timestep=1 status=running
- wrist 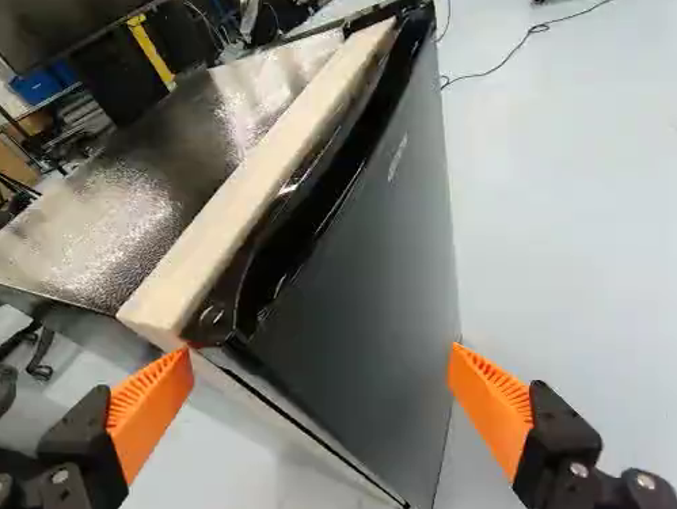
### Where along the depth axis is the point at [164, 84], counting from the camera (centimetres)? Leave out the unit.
350.3

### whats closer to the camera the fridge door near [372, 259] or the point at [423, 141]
fridge door near [372, 259]

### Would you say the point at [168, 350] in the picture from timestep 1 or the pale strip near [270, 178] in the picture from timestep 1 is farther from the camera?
pale strip near [270, 178] in the picture from timestep 1

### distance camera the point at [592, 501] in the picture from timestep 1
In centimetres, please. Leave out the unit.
9.1

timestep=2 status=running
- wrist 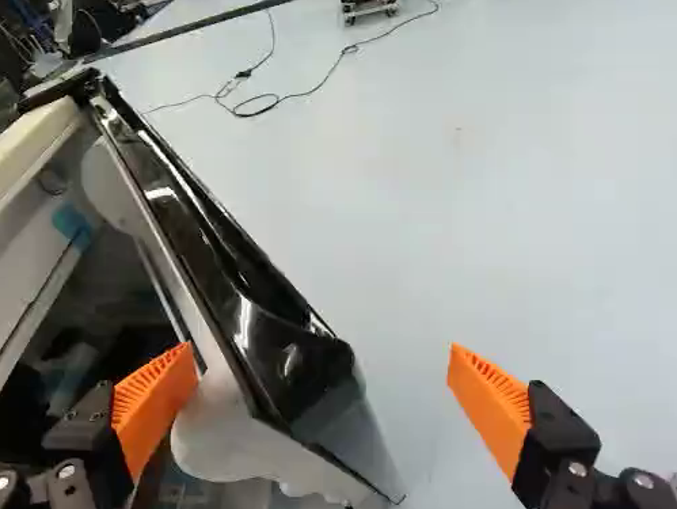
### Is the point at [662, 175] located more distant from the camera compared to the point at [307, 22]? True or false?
False

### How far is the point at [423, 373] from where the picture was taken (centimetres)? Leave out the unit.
87.1

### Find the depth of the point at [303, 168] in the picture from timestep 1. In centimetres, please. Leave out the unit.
22.0

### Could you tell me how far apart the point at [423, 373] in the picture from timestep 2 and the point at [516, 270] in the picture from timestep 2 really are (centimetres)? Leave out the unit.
45.3

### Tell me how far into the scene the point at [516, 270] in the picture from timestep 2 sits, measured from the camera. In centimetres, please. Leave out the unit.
103.0

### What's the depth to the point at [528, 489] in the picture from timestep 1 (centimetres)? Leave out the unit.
10.9

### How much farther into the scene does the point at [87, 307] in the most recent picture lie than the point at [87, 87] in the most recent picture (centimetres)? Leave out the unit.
28.4

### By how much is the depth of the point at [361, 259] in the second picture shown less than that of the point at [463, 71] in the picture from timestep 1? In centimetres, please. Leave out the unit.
94.2

